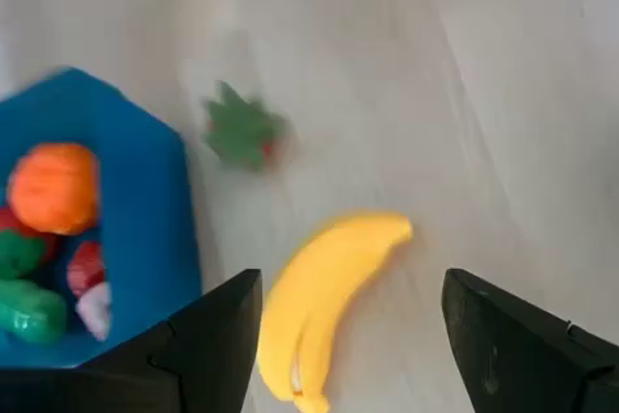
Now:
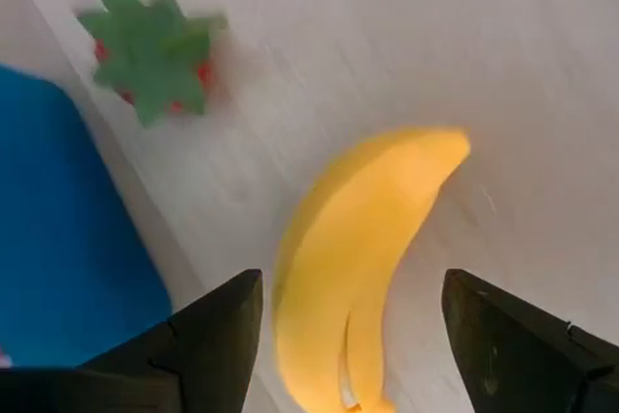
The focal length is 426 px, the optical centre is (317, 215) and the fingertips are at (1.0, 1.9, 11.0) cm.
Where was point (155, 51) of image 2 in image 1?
[241, 131]
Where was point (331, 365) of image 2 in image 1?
[287, 355]
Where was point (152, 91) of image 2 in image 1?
[233, 152]
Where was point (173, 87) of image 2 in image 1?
[245, 153]
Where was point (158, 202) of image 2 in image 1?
[214, 222]
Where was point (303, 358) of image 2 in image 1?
[270, 346]
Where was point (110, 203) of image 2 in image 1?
[185, 215]
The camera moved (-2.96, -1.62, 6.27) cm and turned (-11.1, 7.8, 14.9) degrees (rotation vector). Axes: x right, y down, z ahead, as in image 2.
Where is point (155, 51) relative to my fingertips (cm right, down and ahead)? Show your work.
Same point in image 1: (241, 131)
Lens distortion: small
Without the rotation = (241, 131) rotated by (11.1, -7.8, -14.9) degrees = (141, 70)
Shift in y = 70 - 51 = 19 px
Pixels from centre = 70 - 215 = -145 px
Depth = (focal length * move down - pixels from centre * move ahead) / shift = (426 * (-1.62) - (-145) * 6.27) / 19 = (-690.12 - (-909.15)) / 19 = 219.03 / 19 = 11.5 cm
Right of the camera = (x - centre x) * depth / focal length = (155 - 317) * 11.5 / 426 = -4.4 cm
Down from the camera = (y - centre y) * depth / focal length = (51 - 215) * 11.5 / 426 = -4.4 cm
Offset = (right, down, depth) - fingertips = (-4.4, -4.4, 11.5) - (1.0, 1.9, 11.0) = (-5.4, -6.3, 0.5) cm
Is that point where the fingertips would close? no
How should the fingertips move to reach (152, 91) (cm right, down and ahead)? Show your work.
Same point in image 1: (233, 152)
Lens distortion: small, but there's too little parallax to triangulate reliably
Depth by eye ~ 11.9 cm
Right of the camera = (x - centre x) * depth / focal length = (152 - 317) * 11.9 / 426 = -4.6 cm
Down from the camera = (y - centre y) * depth / focal length = (91 - 215) * 11.9 / 426 = -3.5 cm
Offset = (right, down, depth) - fingertips = (-4.6, -3.5, 11.9) - (1.0, 1.9, 11.0) = (-5.6, -5.4, 0.9) cm
Is that point where the fingertips would close? no
